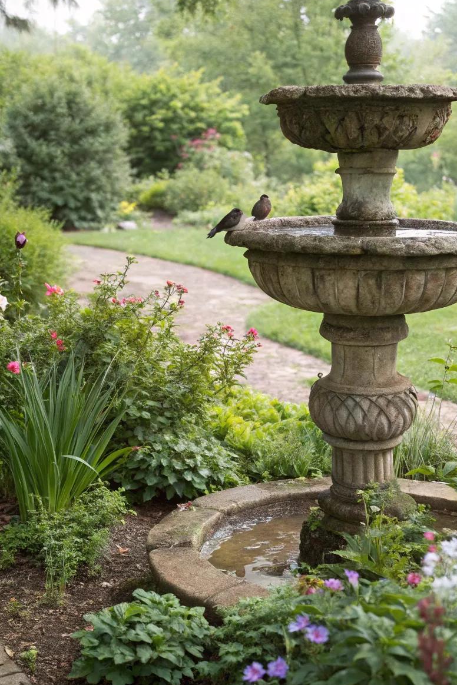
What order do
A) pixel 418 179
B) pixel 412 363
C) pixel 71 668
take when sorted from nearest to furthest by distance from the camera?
1. pixel 71 668
2. pixel 412 363
3. pixel 418 179

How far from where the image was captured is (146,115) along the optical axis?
62.7ft

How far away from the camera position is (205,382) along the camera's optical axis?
4669 millimetres

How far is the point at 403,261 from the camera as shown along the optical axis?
9.62 feet

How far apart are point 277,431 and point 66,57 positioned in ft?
63.2

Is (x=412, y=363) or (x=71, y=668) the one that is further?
(x=412, y=363)

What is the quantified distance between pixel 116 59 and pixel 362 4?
59.3m

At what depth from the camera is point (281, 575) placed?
3.56m

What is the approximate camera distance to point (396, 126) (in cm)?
305

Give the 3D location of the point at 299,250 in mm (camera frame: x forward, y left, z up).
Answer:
(2967, -256, 330)

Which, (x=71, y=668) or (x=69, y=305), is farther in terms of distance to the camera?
(x=69, y=305)

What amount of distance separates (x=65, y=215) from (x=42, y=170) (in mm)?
910

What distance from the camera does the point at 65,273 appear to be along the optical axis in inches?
364

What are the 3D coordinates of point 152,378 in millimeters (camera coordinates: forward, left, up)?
(4551, 420, -200)

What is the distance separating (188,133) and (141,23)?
43912mm

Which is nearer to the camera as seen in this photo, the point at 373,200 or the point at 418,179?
the point at 373,200

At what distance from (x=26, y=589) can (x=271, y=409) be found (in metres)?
2.44

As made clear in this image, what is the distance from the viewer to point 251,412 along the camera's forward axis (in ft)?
17.8

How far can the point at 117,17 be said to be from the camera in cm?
5976

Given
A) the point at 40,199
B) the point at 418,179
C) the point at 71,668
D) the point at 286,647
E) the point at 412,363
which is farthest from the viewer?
the point at 418,179

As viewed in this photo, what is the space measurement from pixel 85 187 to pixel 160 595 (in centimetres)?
1309

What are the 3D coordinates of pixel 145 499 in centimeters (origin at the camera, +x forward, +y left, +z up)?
(420, 42, -80)

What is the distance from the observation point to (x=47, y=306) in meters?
5.16
